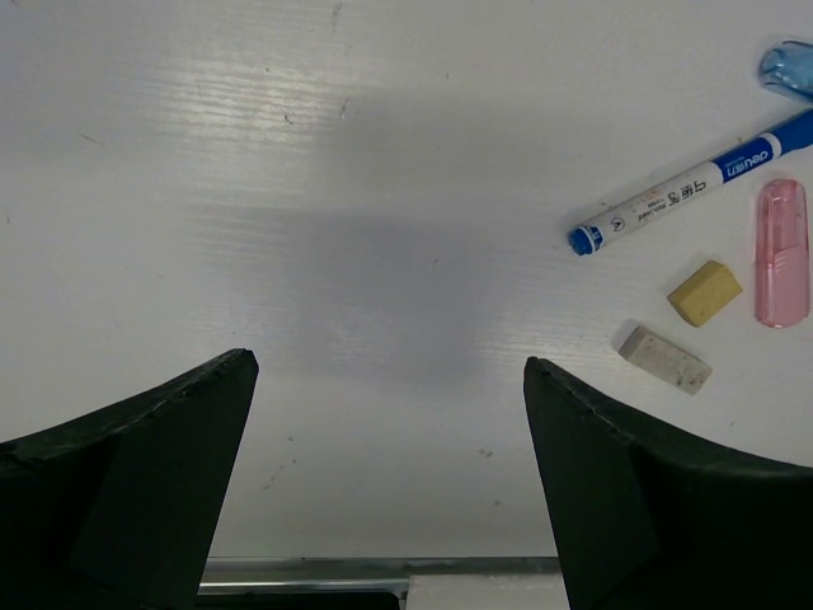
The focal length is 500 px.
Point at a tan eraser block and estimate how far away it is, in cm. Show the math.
Location: (713, 286)
Opposite edges: (681, 314), (730, 271)
Apparent size = √((730 − 681)² + (314 − 271)²) = 65 px
Real size ≈ 3.5 cm
Depth = focal length × real size / apparent size = 500 × 3.5 / 65 = 26.9 cm
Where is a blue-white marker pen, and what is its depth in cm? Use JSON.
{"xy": [792, 136], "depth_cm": 24.9}
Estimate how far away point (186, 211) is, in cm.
23.9
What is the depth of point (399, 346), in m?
0.276
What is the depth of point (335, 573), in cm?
32.4
